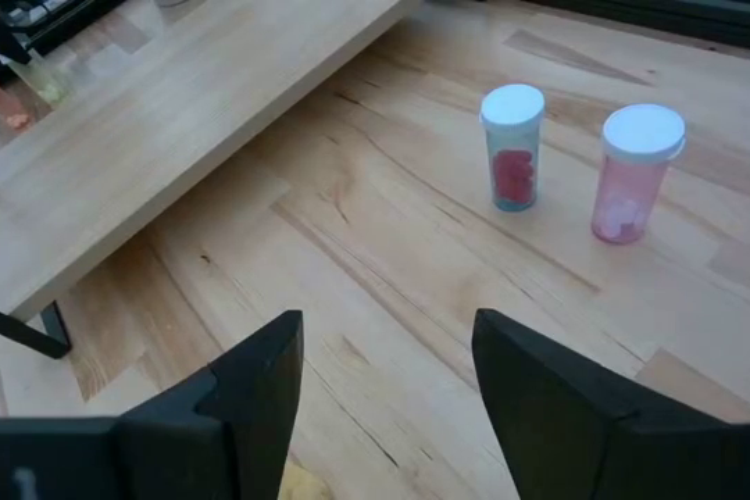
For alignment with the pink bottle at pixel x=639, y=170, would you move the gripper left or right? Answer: Horizontally, the pink bottle at pixel x=639, y=170 is offset from the gripper to the right.
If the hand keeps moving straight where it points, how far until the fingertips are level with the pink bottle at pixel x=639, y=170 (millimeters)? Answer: The forward offset of the pink bottle at pixel x=639, y=170 from the gripper's fingertips along the gripper's axis is 77 millimeters.
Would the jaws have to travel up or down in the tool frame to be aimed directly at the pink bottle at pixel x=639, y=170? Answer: In the gripper's own frame, pointing straight at the pink bottle at pixel x=639, y=170 requires the gripper to move up.
